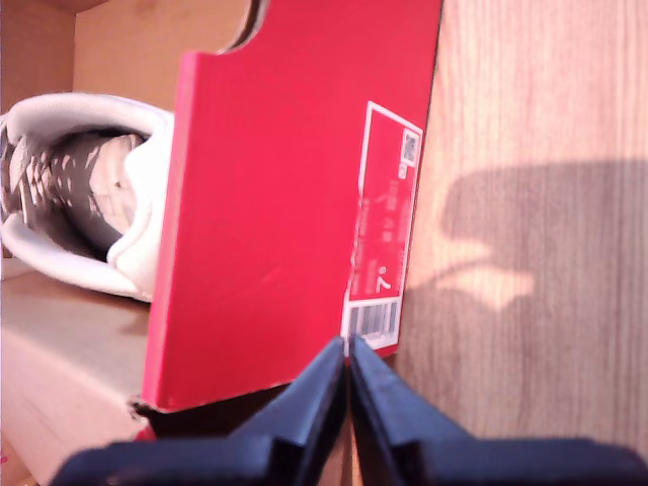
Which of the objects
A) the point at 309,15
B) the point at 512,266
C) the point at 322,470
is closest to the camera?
the point at 322,470

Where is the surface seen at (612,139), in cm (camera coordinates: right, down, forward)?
(9.0, -3.7, 14.9)

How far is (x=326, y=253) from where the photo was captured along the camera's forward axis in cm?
14.1

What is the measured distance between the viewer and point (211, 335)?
105 millimetres

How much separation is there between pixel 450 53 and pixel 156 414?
16.6cm

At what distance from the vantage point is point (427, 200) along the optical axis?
0.188 metres

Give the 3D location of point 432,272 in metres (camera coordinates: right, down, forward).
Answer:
(0.040, 0.008, 0.186)

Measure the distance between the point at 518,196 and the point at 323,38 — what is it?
0.295ft

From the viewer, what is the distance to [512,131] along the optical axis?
168 mm

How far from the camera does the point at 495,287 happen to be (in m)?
0.170

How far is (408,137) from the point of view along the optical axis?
173 millimetres

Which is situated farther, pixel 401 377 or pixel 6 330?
pixel 401 377

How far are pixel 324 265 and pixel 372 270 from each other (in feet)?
0.099

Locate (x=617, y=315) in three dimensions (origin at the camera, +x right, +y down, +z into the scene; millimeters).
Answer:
(90, 20, 147)

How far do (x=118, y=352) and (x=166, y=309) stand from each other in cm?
4.9

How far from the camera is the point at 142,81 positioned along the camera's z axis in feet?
1.036

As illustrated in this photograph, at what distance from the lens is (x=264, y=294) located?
11.9cm

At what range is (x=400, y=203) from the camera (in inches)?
6.89

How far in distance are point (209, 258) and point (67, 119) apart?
0.134 meters

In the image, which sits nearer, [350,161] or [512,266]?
[350,161]

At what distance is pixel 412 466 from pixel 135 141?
207mm

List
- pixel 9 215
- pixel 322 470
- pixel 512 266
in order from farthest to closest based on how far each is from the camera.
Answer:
pixel 9 215, pixel 512 266, pixel 322 470

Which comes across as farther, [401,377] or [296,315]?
[401,377]
